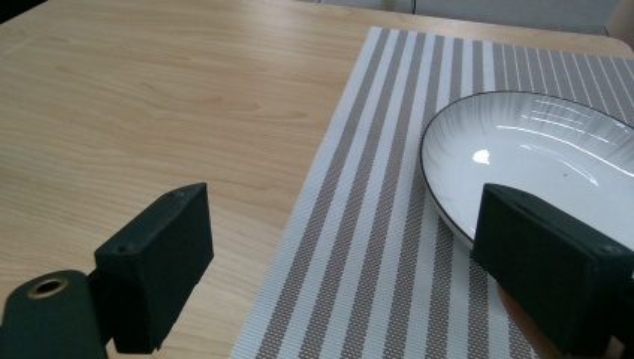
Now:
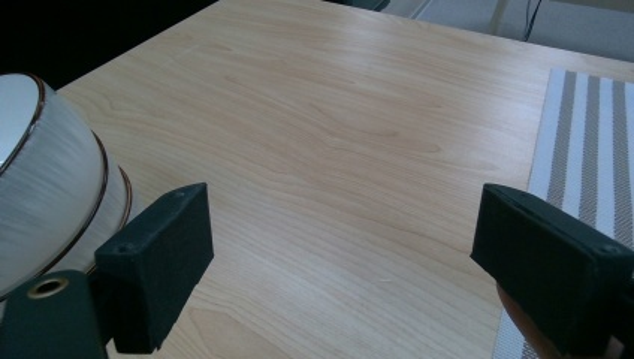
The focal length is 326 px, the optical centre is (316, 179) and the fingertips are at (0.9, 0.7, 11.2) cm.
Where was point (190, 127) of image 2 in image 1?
[11, 119]
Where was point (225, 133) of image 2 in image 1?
[48, 120]
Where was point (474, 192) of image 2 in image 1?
[281, 138]
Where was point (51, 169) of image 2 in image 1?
out of view
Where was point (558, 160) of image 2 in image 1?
[359, 102]
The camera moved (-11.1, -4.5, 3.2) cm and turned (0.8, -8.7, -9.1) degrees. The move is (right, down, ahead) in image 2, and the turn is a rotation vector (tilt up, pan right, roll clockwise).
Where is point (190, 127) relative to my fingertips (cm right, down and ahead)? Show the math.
Match in image 1: (11, 119)
Lens distortion: small
With the camera's turn undone = (11, 119) rotated by (-0.8, 8.7, 9.1) degrees = (104, 92)
Disparity in x = 104 − 190 = -86 px
Pixels from centre = 104 − 316 = -212 px
Depth = (focal length × move right − pixels from centre × move ahead) ÷ disparity = (326 × (-11.1) − (-212) × 3.2) ÷ (-86) = (-3618.6 − (-678.4)) ÷ (-86) = -2940.2 ÷ (-86) = 34.2 cm
Right of the camera = (x − centre x) × depth ÷ focal length = (190 − 316) × 34.2 ÷ 326 = -13.2 cm
Down from the camera = (y − centre y) × depth ÷ focal length = (127 − 179) × 34.2 ÷ 326 = -5.5 cm
Offset = (right, down, depth) − fingertips = (-13.2, -5.5, 34.2) − (0.9, 0.7, 11.2) = (-14.1, -6.2, 23.0) cm
Between the fingers? no
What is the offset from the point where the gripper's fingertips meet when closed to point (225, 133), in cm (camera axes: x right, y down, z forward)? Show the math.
Match in image 1: (48, 120)
Lens distortion: small
With the camera's turn undone = (48, 120) rotated by (-0.8, 8.7, 9.1) degrees = (133, 97)
Disparity in x = 133 − 225 = -92 px
Pixels from centre = 133 − 316 = -183 px
Depth = (focal length × move right − pixels from centre × move ahead) ÷ disparity = (326 × (-11.1) − (-183) × 3.2) ÷ (-92) = (-3618.6 − (-585.6)) ÷ (-92) = -3033 ÷ (-92) = 33.0 cm
Right of the camera = (x − centre x) × depth ÷ focal length = (225 − 316) × 33.0 ÷ 326 = -9.2 cm
Down from the camera = (y − centre y) × depth ÷ focal length = (133 − 179) × 33.0 ÷ 326 = -4.7 cm
Offset = (right, down, depth) − fingertips = (-9.2, -4.7, 33.0) − (0.9, 0.7, 11.2) = (-10.1, -5.4, 21.8) cm
Between the fingers? no
